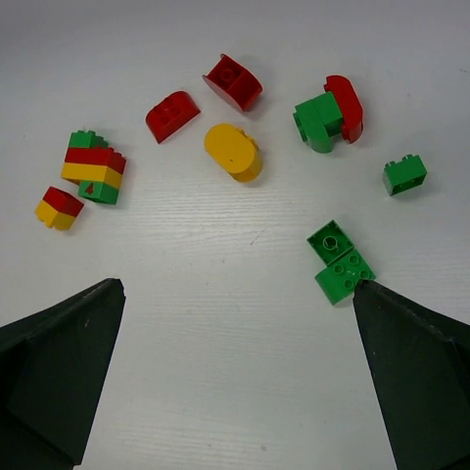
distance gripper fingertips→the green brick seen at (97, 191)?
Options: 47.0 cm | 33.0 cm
33.0 cm
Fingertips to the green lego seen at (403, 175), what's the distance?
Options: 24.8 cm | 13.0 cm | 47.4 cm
24.8 cm
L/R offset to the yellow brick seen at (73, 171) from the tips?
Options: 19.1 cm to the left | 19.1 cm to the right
19.1 cm to the left
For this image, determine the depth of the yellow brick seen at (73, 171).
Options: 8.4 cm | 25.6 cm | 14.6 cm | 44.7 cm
44.7 cm
